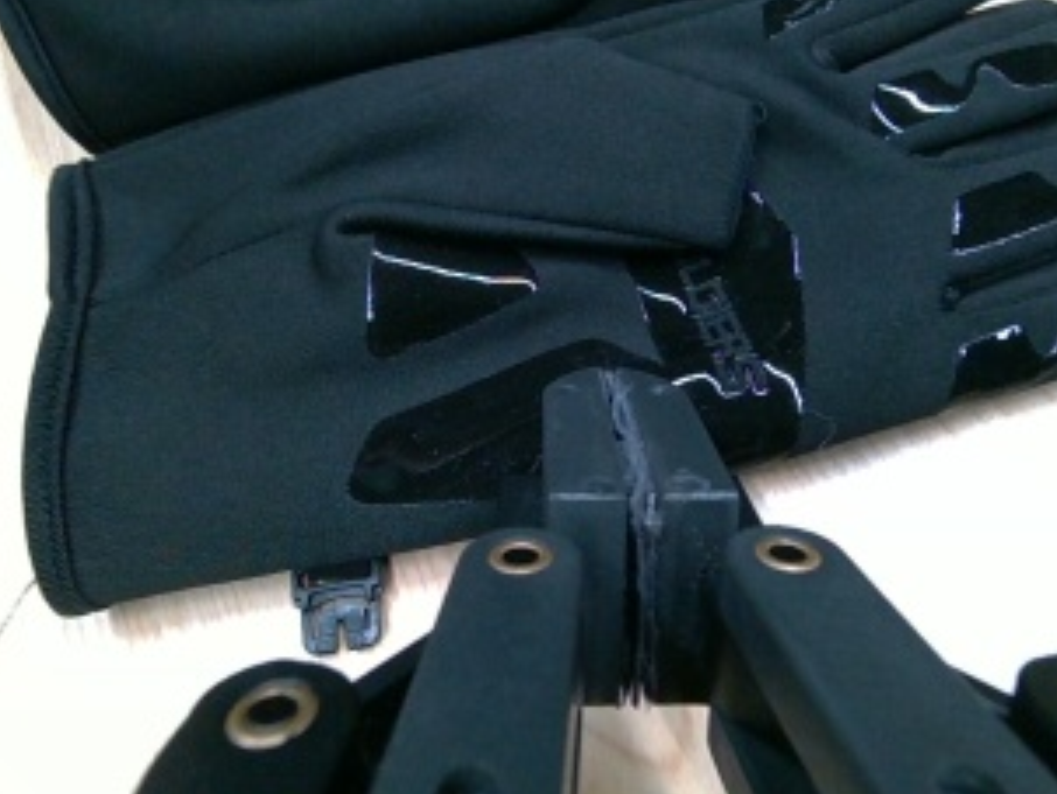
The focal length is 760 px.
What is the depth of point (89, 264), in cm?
13.5
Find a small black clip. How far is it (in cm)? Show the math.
Position in the image: (334, 596)
Edge pixels: (336, 569), (348, 648)
Size in the image = sqrt((348 - 336)^2 + (648 - 569)^2) = 80 px
Real size: about 1.1 cm
Distance from the camera = focal length * real size / size in the image = 760 * 1.1 / 80 = 10.5 cm
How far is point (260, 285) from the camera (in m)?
0.128
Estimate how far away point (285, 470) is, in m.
0.112
